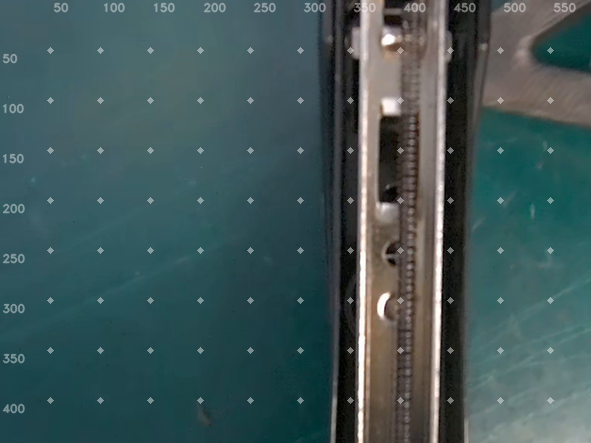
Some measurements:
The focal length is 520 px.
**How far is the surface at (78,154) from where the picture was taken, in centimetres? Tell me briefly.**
It's roughly 12.2 centimetres from the lens.

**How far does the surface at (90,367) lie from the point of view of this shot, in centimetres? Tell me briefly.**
It's about 11.6 centimetres away.

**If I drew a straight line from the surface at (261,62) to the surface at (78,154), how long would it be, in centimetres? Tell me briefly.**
It's about 4.3 centimetres.

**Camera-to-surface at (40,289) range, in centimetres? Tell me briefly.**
It's roughly 11.9 centimetres from the lens.

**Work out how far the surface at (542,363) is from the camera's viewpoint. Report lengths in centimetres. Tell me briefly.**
Estimated at 11.1 centimetres.

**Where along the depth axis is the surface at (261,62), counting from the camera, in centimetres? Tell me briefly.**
Its depth is about 12.3 centimetres.

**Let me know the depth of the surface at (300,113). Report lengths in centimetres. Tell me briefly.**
Depth: 12.1 centimetres.

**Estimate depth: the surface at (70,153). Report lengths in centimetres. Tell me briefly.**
Maybe 12.2 centimetres.

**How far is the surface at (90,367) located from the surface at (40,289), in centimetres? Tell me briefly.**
It's about 1.8 centimetres.

